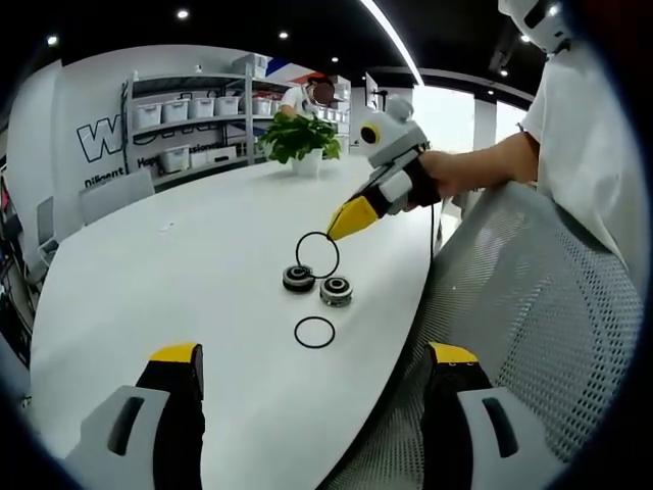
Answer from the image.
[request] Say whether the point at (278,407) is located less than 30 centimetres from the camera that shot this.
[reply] Yes.
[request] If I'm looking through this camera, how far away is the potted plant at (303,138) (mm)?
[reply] 824 millimetres.
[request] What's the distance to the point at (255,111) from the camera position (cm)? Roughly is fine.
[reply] 234 centimetres.
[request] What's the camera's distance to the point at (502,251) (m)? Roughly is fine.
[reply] 0.18 metres.
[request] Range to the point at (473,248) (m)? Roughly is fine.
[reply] 0.25 metres.
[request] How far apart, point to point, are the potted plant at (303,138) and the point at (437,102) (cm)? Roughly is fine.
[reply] 552 centimetres.
